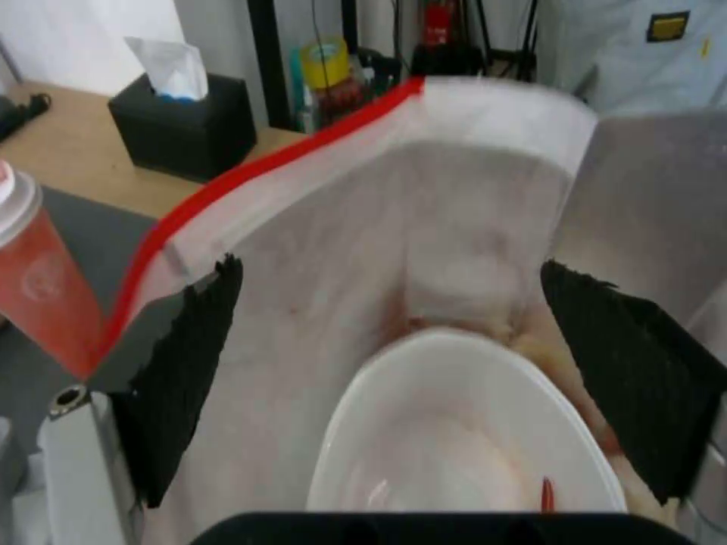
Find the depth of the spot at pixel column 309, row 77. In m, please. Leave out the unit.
0.914
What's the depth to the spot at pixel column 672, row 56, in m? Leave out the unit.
0.628
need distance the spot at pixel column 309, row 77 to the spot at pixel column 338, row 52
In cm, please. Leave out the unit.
8.6
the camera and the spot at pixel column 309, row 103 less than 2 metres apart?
Yes
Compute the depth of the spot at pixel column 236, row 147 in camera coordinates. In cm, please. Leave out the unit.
66.9
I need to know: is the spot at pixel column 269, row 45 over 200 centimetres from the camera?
No
